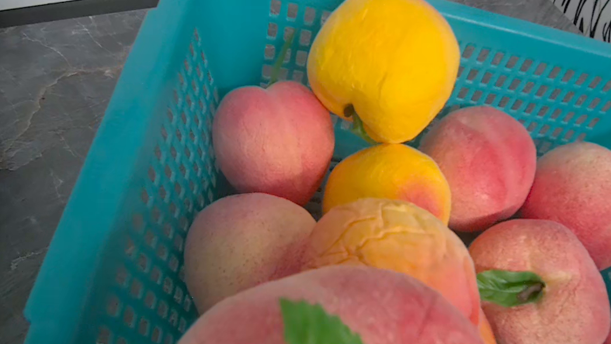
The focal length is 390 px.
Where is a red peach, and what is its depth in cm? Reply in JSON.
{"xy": [271, 126], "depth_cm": 21.4}
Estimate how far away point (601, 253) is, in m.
0.248
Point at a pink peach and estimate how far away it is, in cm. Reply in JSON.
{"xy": [478, 143], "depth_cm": 23.9}
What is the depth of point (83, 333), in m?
0.125
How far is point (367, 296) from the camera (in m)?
0.080
